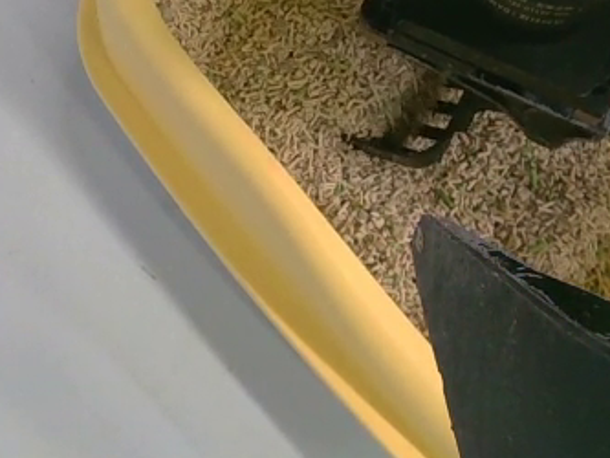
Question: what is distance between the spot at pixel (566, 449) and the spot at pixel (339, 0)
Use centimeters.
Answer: Roughly 32.5 cm.

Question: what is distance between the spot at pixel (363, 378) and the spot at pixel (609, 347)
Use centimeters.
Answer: Roughly 20.3 cm.

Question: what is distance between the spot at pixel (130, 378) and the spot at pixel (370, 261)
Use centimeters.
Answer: Roughly 13.8 cm.

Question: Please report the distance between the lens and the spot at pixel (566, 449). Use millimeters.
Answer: About 99 mm from the camera.

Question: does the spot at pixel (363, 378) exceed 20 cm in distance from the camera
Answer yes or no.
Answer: yes

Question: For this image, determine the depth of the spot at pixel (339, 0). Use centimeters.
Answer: The depth is 38.6 cm.

